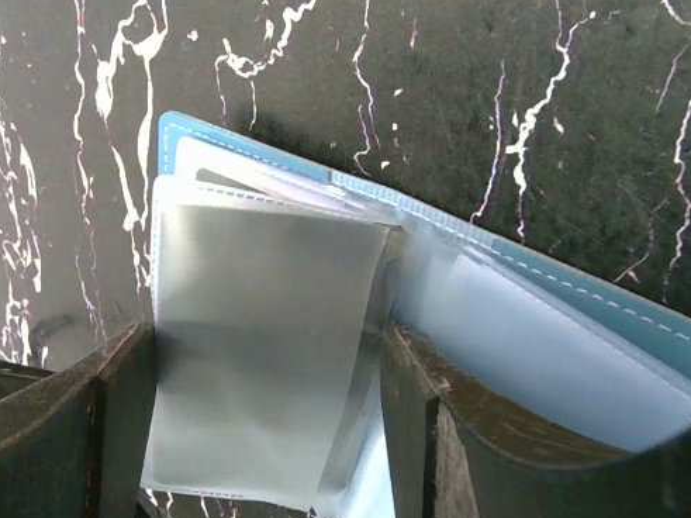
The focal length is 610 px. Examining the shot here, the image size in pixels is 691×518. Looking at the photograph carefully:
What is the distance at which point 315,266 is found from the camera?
5.43 inches

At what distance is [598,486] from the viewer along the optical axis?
0.151ft

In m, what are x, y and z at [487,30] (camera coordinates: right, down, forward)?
(0.027, -0.045, 0.121)

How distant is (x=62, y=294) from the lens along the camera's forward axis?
0.936ft

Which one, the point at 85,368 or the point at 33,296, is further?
the point at 33,296

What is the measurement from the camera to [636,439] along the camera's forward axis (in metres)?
0.115

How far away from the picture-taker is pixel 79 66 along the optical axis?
223 mm

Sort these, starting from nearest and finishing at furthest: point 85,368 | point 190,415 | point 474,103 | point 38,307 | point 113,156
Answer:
point 85,368
point 474,103
point 190,415
point 113,156
point 38,307

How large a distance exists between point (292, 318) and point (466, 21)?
0.242 feet

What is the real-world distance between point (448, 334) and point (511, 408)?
46 millimetres

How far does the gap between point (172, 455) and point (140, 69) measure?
12.4 centimetres

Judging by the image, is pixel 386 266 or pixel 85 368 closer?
pixel 85 368

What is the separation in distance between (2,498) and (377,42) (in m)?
0.114

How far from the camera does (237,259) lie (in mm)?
136

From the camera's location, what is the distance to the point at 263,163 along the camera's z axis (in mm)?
153

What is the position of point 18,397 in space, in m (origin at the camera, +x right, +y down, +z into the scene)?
(-0.051, 0.021, 0.091)

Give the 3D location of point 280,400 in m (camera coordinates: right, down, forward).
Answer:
(-0.016, 0.035, 0.151)

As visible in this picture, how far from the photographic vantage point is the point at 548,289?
0.407 ft

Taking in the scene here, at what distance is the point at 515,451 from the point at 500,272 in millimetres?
62

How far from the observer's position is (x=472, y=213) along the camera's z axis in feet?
0.438

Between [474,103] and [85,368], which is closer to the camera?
[85,368]

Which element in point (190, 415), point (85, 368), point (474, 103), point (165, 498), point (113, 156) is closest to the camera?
point (85, 368)
